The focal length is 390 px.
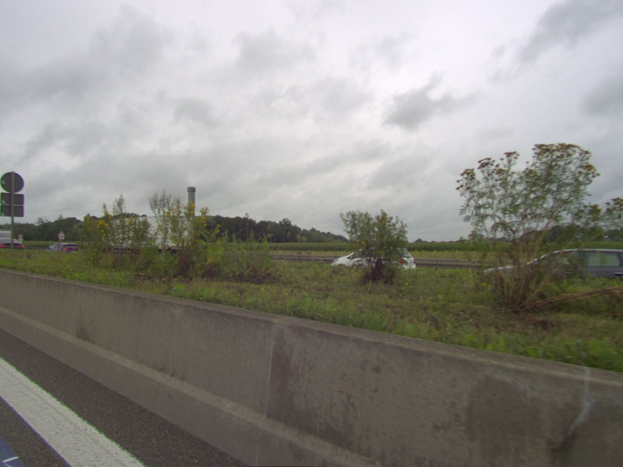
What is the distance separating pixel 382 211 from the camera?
4588mm

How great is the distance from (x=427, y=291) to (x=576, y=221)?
143 centimetres

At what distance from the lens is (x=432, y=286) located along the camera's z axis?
186 inches

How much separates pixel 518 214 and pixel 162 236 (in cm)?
548

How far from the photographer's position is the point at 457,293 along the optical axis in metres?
4.02

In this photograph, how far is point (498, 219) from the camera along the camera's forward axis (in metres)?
3.59

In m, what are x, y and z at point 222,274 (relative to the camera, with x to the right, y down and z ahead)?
(-1.47, 0.65, 6.29)

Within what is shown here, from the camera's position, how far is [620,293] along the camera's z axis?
2.94m

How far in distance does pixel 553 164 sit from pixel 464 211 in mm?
797

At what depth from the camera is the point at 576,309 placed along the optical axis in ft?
10.1

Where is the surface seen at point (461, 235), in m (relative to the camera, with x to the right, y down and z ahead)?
(1.59, 0.02, 4.23)

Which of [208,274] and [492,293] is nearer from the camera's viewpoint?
[492,293]

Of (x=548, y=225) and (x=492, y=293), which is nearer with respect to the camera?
(x=548, y=225)

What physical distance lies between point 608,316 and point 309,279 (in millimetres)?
3300

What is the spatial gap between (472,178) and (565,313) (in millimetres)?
1393

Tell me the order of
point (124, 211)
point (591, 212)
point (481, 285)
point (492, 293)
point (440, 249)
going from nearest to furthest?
point (591, 212) < point (492, 293) < point (481, 285) < point (124, 211) < point (440, 249)

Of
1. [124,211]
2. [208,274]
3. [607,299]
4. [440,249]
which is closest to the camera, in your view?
[607,299]

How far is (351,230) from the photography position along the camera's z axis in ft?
16.4

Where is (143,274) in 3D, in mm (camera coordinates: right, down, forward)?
(-2846, 678, 6385)

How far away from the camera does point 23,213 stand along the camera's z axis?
13.9 metres

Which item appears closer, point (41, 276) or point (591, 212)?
point (591, 212)

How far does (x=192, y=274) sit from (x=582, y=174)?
5140 millimetres

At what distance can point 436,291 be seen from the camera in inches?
160
